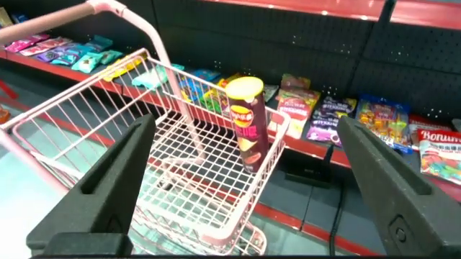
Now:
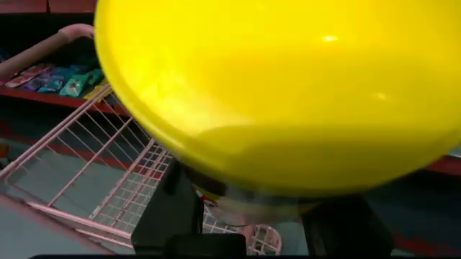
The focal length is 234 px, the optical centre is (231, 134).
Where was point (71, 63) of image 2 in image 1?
[88, 41]
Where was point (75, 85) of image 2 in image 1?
[88, 62]
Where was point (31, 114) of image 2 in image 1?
[38, 86]
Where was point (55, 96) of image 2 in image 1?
[67, 69]
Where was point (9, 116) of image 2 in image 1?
[16, 84]
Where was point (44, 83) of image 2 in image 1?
[58, 56]
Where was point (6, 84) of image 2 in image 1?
[21, 52]
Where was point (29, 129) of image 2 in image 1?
[33, 99]
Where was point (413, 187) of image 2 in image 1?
hidden
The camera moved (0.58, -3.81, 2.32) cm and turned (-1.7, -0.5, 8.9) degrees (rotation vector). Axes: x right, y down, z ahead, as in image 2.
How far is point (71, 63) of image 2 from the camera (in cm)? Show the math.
Same point in image 1: (88, 41)
Lens distortion: small
With the camera's turn undone = (88, 41) rotated by (1.7, 0.5, -8.9) degrees = (76, 57)
Shift in y = 57 − 63 = -6 px, too small to triangulate
Estimated depth ≈ 122.7 cm
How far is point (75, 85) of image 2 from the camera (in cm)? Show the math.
Same point in image 1: (88, 62)
Lens distortion: small
With the camera's turn undone = (88, 62) rotated by (1.7, 0.5, -8.9) degrees = (80, 78)
Shift in y = 78 − 85 = -7 px, too small to triangulate
Estimated depth ≈ 108.4 cm
